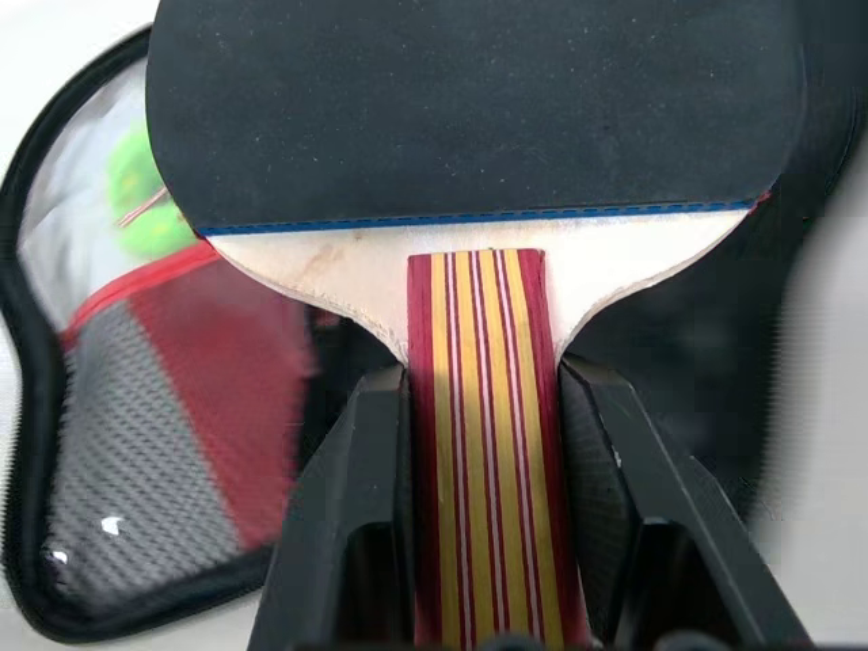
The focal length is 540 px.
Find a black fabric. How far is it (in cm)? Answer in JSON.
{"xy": [327, 111], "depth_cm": 11.0}
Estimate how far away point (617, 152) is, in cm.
10.3
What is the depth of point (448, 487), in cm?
7.7
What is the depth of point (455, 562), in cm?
7.4
